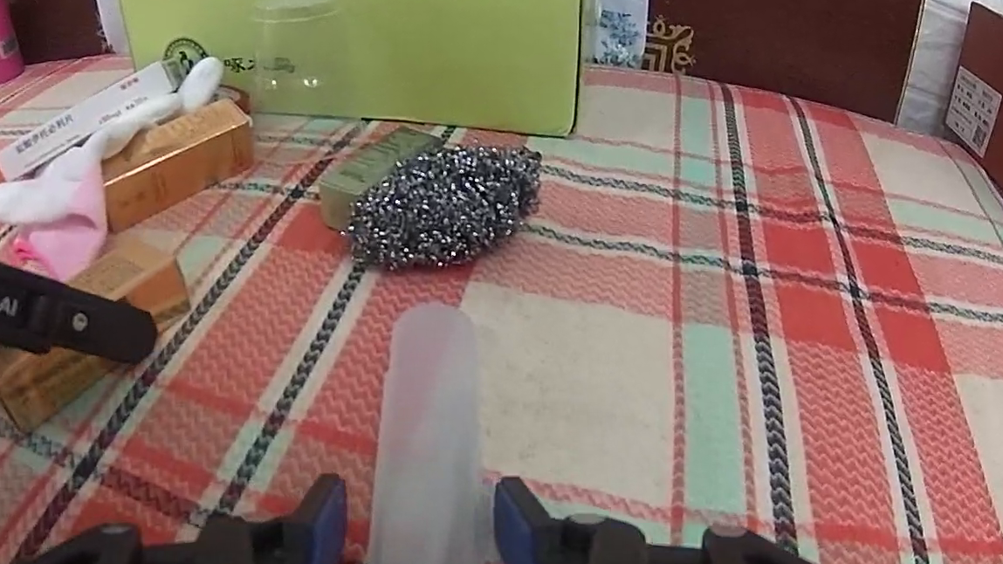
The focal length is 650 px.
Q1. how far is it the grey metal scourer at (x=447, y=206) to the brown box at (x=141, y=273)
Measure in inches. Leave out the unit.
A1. 4.4

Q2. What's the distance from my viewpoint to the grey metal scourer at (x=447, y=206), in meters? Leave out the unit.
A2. 0.235

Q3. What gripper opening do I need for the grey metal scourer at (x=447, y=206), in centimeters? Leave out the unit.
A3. 4.4

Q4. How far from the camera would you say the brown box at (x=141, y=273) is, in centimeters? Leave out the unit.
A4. 21.3

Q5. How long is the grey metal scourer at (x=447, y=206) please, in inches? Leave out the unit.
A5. 2.8

